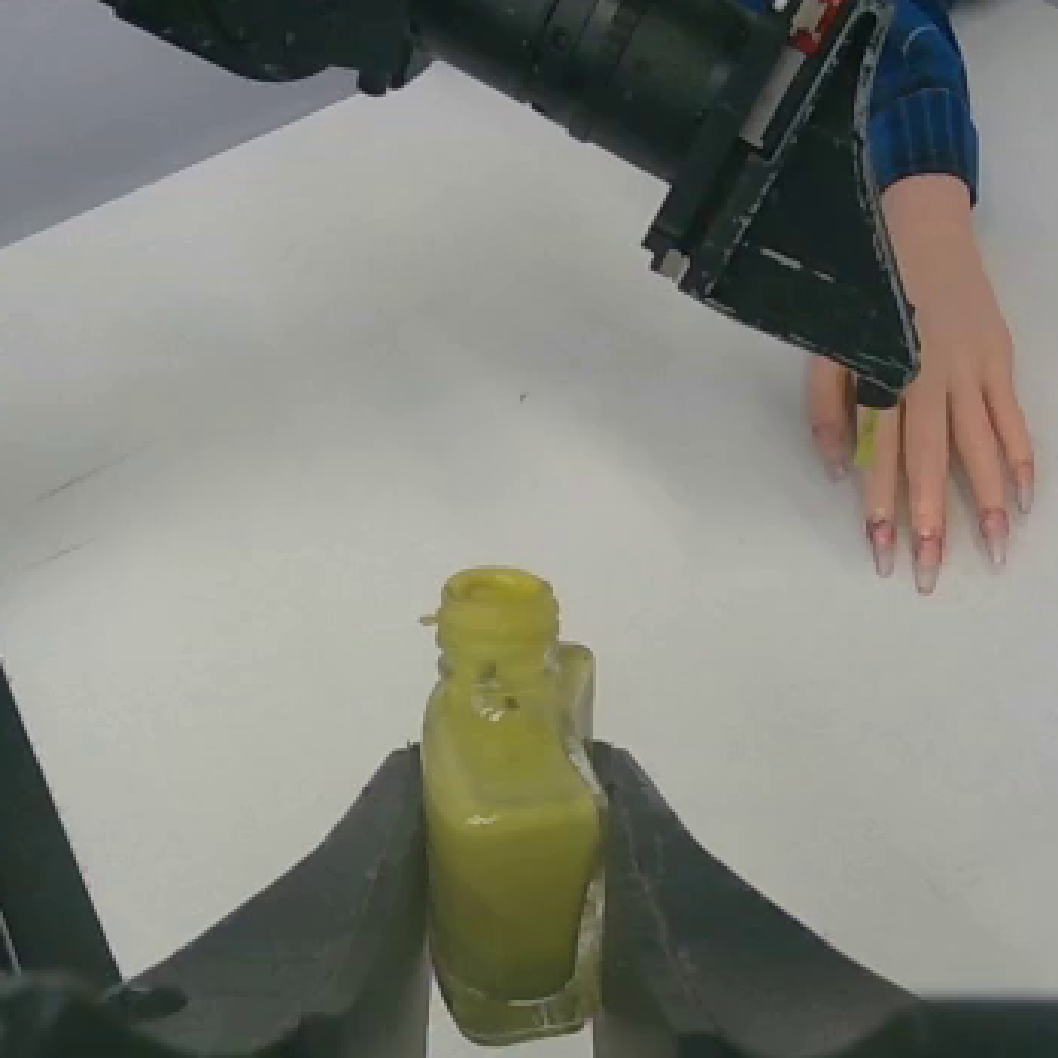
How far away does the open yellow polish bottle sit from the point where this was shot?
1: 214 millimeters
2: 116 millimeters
2
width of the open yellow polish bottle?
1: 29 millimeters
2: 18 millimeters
2
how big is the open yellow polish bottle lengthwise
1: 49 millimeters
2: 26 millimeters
1
